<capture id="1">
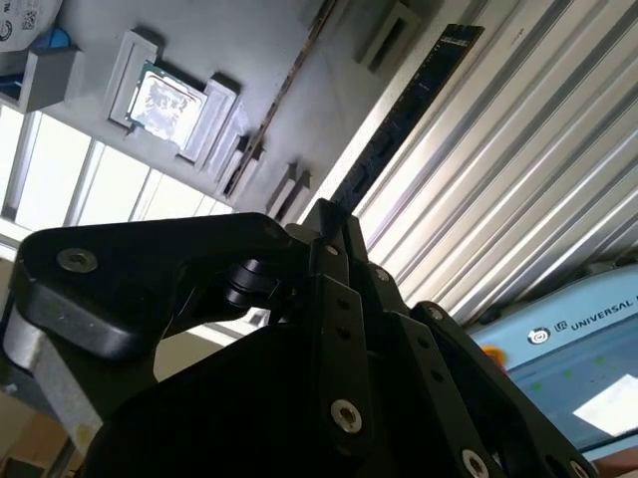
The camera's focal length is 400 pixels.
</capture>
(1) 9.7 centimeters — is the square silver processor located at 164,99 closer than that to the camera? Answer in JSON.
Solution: {"value": false}
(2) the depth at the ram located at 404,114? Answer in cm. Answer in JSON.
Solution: {"value_cm": 14.3}
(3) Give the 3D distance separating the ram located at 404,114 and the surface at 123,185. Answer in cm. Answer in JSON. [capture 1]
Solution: {"value_cm": 20.9}
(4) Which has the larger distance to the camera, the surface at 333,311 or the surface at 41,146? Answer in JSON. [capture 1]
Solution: {"value": "surface at 41,146"}
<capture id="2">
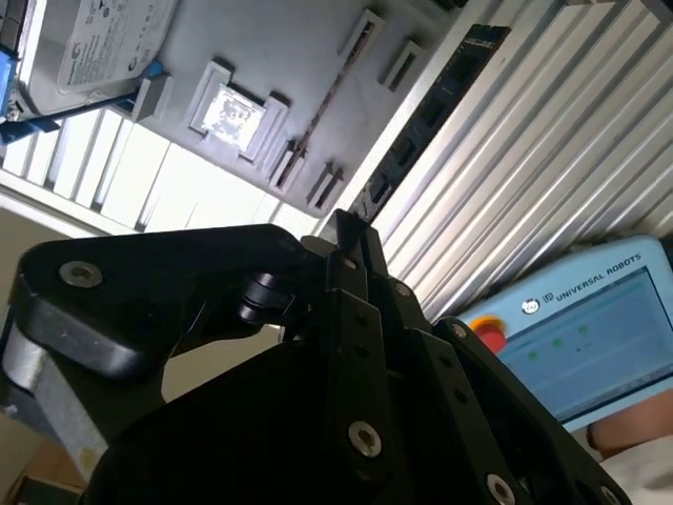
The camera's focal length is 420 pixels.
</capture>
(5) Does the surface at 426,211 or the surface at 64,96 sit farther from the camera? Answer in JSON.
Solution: {"value": "surface at 426,211"}
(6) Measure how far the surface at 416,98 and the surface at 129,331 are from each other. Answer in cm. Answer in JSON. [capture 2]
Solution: {"value_cm": 30.8}
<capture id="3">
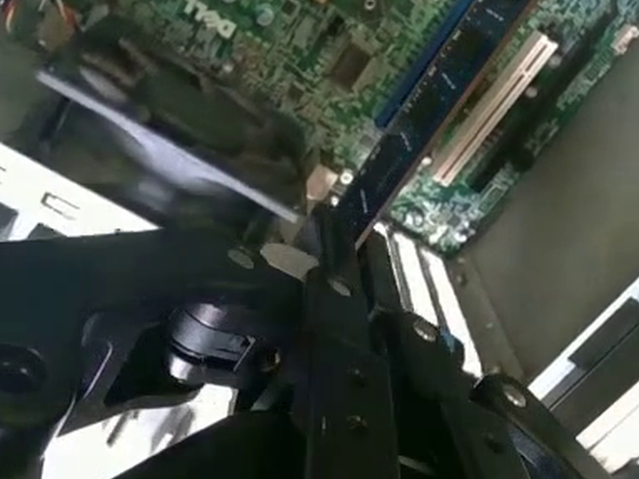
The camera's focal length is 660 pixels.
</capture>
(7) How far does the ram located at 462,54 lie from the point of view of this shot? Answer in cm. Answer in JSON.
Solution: {"value_cm": 14.6}
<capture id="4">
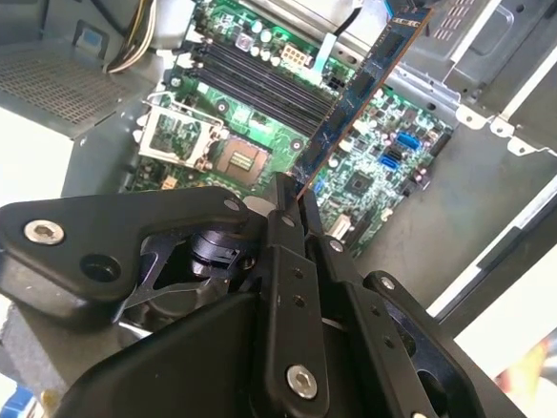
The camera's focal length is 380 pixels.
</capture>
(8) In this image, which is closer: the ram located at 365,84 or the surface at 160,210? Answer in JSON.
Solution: {"value": "surface at 160,210"}
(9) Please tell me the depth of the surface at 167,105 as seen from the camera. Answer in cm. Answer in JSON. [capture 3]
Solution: {"value_cm": 22.9}
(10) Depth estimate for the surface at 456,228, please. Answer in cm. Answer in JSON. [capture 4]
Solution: {"value_cm": 29.0}
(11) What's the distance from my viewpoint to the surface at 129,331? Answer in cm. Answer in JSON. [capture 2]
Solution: {"value_cm": 6.8}
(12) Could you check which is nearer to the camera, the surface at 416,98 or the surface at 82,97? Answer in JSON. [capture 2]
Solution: {"value": "surface at 82,97"}
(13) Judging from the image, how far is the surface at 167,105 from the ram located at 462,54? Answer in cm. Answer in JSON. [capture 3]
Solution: {"value_cm": 11.7}
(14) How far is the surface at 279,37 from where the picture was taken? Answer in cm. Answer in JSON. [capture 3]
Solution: {"value_cm": 32.5}
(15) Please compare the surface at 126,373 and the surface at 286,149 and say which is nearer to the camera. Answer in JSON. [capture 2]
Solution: {"value": "surface at 126,373"}
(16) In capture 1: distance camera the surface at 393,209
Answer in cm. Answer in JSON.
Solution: {"value_cm": 28.5}
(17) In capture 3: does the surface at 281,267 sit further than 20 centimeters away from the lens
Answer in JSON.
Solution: {"value": false}
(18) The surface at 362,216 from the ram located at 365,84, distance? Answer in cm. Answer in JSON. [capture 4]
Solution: {"value_cm": 25.3}
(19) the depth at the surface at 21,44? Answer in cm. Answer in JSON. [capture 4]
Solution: {"value_cm": 27.4}
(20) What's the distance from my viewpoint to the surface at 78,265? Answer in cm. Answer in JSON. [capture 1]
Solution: {"value_cm": 7.1}
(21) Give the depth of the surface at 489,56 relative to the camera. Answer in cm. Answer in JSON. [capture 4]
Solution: {"value_cm": 32.0}
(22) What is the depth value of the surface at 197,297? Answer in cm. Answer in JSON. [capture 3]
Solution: {"value_cm": 10.3}
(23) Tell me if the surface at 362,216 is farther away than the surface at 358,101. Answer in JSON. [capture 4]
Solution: {"value": true}
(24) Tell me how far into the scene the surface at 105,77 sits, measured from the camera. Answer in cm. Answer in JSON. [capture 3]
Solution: {"value_cm": 21.5}
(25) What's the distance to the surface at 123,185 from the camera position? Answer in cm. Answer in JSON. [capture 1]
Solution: {"value_cm": 27.0}
